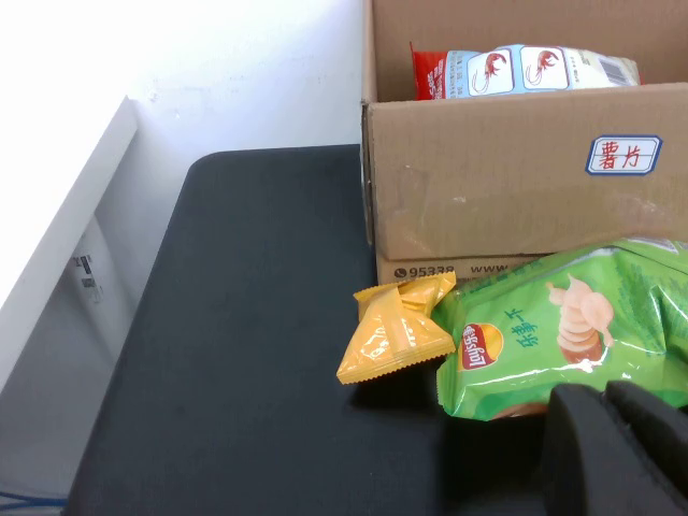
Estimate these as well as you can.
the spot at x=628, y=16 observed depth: 20.3 inches
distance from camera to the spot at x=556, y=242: 16.2 inches
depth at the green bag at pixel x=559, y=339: 13.5 inches
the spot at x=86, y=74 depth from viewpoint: 23.1 inches
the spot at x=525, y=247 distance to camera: 16.3 inches
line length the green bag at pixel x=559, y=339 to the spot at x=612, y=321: 1.2 inches
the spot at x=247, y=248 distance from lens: 19.8 inches
